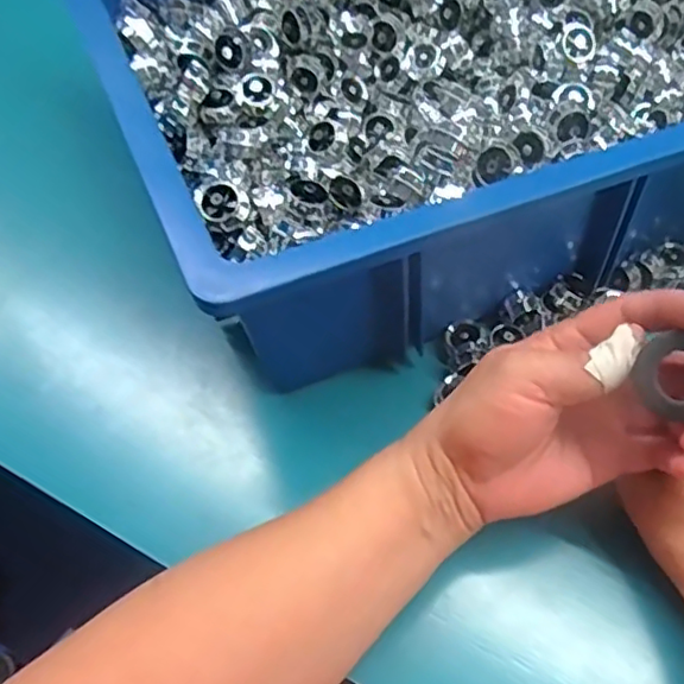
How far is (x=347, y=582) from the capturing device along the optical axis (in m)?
0.289

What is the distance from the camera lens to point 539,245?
1.387 ft

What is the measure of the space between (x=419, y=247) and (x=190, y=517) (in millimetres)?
176

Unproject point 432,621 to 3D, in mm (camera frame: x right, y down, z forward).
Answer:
(41, 131, 313)

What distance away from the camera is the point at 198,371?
429 millimetres

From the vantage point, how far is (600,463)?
0.303m

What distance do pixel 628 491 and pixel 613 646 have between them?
0.075 m

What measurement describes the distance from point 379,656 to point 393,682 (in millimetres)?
13

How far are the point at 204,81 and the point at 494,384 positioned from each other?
0.929ft

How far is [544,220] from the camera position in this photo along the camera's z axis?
0.414 meters

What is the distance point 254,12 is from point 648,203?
0.922 feet

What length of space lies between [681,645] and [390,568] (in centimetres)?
14.2

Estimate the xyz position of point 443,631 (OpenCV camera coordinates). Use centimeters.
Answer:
(4.6, 13.5, 31.2)

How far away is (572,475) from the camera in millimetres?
305

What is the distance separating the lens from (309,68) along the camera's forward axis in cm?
48.4

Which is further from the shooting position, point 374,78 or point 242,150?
point 374,78

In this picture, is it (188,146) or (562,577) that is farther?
(188,146)

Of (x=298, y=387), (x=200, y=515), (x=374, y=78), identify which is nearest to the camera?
(x=200, y=515)

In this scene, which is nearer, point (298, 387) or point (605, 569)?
point (605, 569)

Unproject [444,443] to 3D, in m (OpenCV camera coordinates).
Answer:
(0.044, 0.044, 0.297)

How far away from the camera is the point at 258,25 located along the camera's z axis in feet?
1.623

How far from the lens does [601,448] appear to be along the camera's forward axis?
30.1cm

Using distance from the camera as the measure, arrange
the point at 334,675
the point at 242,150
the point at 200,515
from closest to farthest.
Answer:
the point at 334,675 → the point at 200,515 → the point at 242,150
